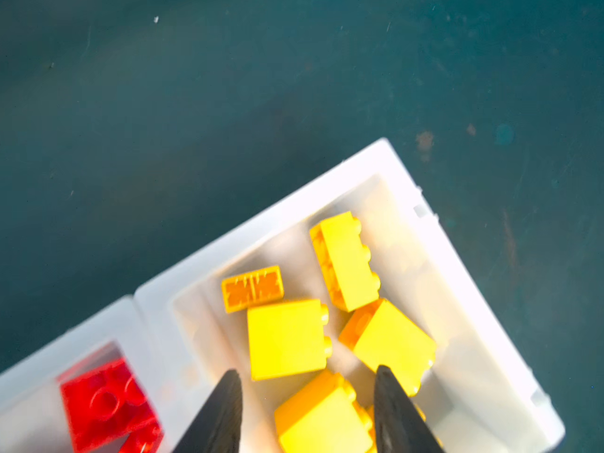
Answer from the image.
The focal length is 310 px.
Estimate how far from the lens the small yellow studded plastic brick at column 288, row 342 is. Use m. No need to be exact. 0.16 metres.
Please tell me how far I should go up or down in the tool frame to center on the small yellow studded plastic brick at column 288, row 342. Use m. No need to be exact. Down 0.05 metres.
